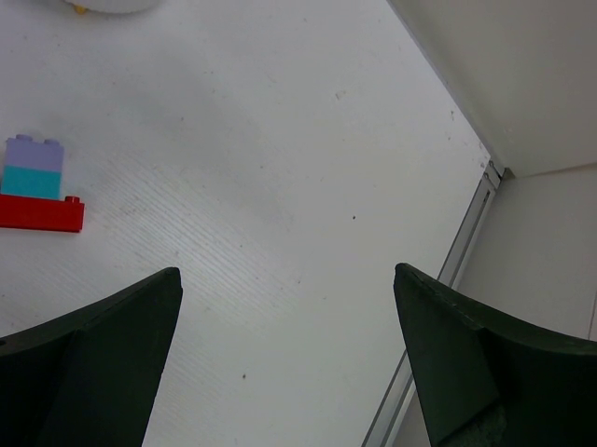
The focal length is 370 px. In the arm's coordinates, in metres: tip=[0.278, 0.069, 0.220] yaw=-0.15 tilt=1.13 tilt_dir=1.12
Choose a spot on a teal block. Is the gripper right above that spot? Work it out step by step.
Teal block: at (33, 179)
Going straight down, the gripper lands at: (169, 283)
Error right in the image: about -0.100 m
Error up in the image: about 0.068 m
Image right, in the arm's axes = (cos(yaw), sin(yaw)) = (cos(-0.15), sin(-0.15)) = (0.989, -0.149)
Image up, in the arm's axes = (-sin(yaw), cos(yaw)) = (0.149, 0.989)
Move = error right * image right + error up * image up = -0.100 * (0.989, -0.149) + 0.068 * (0.149, 0.989) = (-0.089, 0.082) m
New position = tip + move = (0.278, 0.069) + (-0.089, 0.082) = (0.189, 0.151) m
Distance to move = sqrt((-0.089)^2 + 0.082^2) = 0.121 m
Lined up (within 0.02 m)? 0.121 >= 0.02, so no
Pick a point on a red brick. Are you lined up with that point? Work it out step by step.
Red brick: at (40, 212)
Going straight down, the gripper lands at: (169, 283)
Error right in the image: about -0.094 m
Error up in the image: about 0.045 m
Image right, in the arm's axes = (cos(yaw), sin(yaw)) = (cos(-0.15), sin(-0.15)) = (0.989, -0.149)
Image up, in the arm's axes = (-sin(yaw), cos(yaw)) = (0.149, 0.989)
Move = error right * image right + error up * image up = -0.094 * (0.989, -0.149) + 0.045 * (0.149, 0.989) = (-0.086, 0.059) m
New position = tip + move = (0.278, 0.069) + (-0.086, 0.059) = (0.192, 0.128) m
Distance to move = sqrt((-0.086)^2 + 0.059^2) = 0.104 m
Lined up (within 0.02 m)? 0.104 >= 0.02, so no
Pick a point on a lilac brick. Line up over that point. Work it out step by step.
Lilac brick: at (34, 148)
Going straight down, the gripper lands at: (169, 283)
Error right in the image: about -0.101 m
Error up in the image: about 0.089 m
Image right, in the arm's axes = (cos(yaw), sin(yaw)) = (cos(-0.15), sin(-0.15)) = (0.989, -0.149)
Image up, in the arm's axes = (-sin(yaw), cos(yaw)) = (0.149, 0.989)
Move = error right * image right + error up * image up = -0.101 * (0.989, -0.149) + 0.089 * (0.149, 0.989) = (-0.087, 0.103) m
New position = tip + move = (0.278, 0.069) + (-0.087, 0.103) = (0.191, 0.172) m
Distance to move = sqrt((-0.087)^2 + 0.103^2) = 0.135 m
Lined up to begin with (within 0.02 m)? 0.135 >= 0.02, so no
